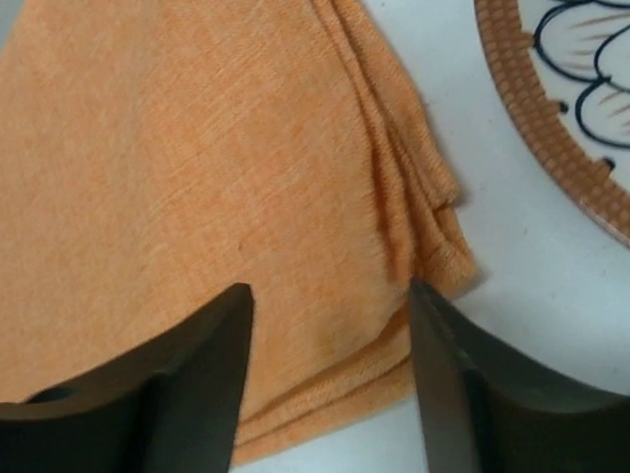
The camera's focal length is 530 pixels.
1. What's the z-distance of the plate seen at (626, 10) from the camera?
The plate sits about 0.151 m away.
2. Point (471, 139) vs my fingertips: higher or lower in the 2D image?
In the 2D image, point (471, 139) appears higher than the fingertips.
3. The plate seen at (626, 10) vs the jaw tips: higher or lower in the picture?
The plate seen at (626, 10) is higher in the picture.
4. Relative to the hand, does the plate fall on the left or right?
My answer: right.
